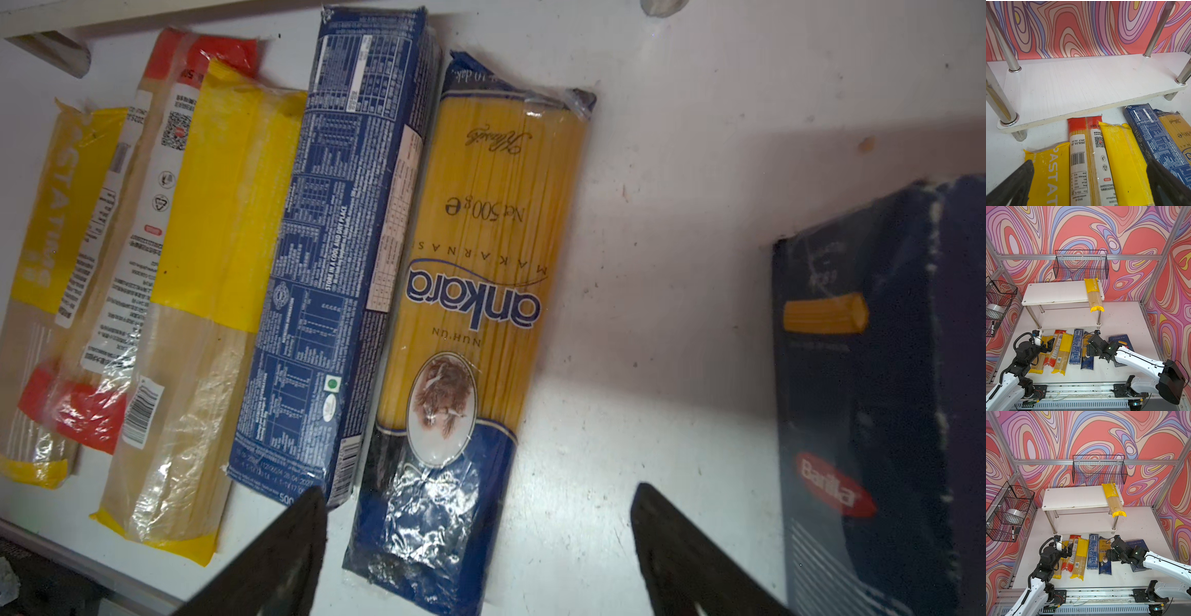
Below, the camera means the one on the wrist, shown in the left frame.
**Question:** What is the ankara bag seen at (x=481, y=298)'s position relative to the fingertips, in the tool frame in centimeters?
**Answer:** Right 1 centimetre, then up 1 centimetre, then forward 10 centimetres.

